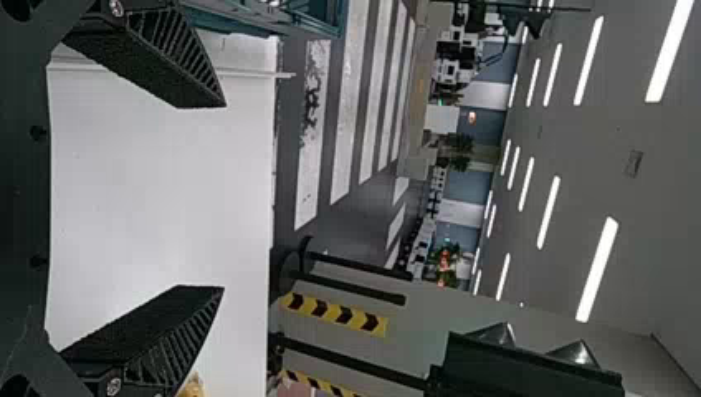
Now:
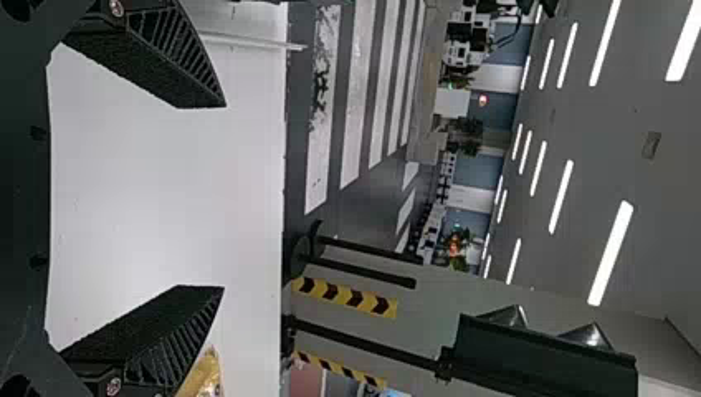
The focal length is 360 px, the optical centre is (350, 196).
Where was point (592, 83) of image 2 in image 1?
[577, 102]
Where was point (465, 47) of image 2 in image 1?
[454, 65]
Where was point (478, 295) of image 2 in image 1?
[467, 311]
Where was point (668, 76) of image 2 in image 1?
[648, 97]
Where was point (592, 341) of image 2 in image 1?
[580, 359]
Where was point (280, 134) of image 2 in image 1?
[268, 159]
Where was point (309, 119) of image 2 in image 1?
[300, 136]
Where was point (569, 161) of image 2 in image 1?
[556, 177]
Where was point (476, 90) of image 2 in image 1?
[466, 106]
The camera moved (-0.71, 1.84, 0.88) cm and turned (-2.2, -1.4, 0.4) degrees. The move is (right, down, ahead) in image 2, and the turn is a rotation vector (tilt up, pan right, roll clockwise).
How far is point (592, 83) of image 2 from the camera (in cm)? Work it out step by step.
In image 1: (577, 102)
Lens distortion: small
With the camera's turn undone = (577, 102) rotated by (2.2, 1.4, -0.4) degrees = (591, 84)
Shift in x = 591 - 592 = -1 px, too small to triangulate
Estimated depth ≈ 534.0 cm
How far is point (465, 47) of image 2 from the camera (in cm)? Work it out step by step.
In image 1: (454, 65)
Lens distortion: small
With the camera's turn undone = (454, 65) rotated by (2.2, 1.4, -0.4) degrees = (464, 47)
Shift in x = 464 - 465 = -1 px, too small to triangulate
Estimated depth ≈ 815.7 cm
